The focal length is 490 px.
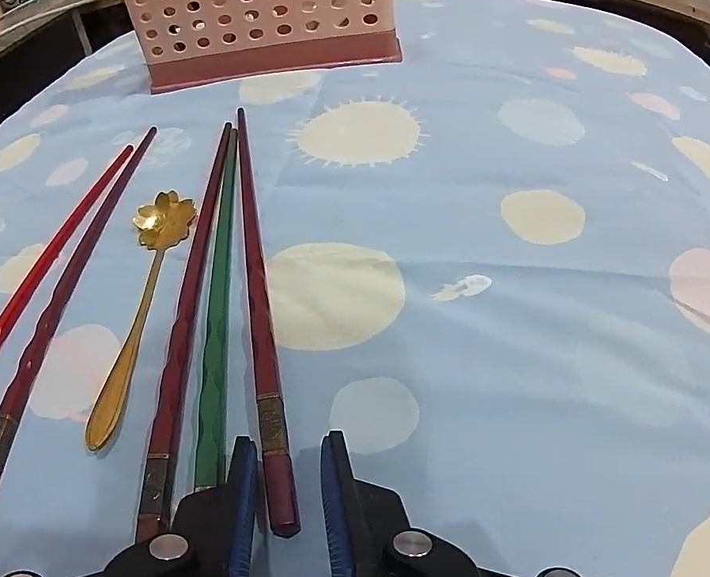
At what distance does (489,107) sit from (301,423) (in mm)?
203

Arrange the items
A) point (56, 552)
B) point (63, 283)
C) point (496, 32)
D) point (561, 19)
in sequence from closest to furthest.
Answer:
point (56, 552)
point (63, 283)
point (496, 32)
point (561, 19)

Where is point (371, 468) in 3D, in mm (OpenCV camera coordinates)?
(5, 47, 122)

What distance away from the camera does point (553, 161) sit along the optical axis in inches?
8.34

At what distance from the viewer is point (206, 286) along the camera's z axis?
0.174 meters

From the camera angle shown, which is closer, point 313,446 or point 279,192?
point 313,446

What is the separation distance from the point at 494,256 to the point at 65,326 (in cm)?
16.4

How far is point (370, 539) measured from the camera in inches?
2.90

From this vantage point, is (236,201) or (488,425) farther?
(236,201)

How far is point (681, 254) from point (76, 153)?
0.333m

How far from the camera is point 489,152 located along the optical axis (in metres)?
0.220

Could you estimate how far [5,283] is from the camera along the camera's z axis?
0.616 ft

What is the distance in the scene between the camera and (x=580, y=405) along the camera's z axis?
12.9cm

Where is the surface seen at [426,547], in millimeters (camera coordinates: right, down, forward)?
(12, 40, 69)

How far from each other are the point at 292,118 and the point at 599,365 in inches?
7.90

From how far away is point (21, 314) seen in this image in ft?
0.564

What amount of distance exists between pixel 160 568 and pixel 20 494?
98mm

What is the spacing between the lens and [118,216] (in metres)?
0.212

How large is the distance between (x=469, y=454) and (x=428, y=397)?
21 millimetres

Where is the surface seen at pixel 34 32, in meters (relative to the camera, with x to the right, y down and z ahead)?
(-0.394, -0.345, 0.468)

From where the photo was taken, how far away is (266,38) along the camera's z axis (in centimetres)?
29.5

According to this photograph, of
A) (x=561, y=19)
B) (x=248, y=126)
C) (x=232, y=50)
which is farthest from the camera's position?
(x=561, y=19)

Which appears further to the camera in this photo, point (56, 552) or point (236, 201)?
point (236, 201)
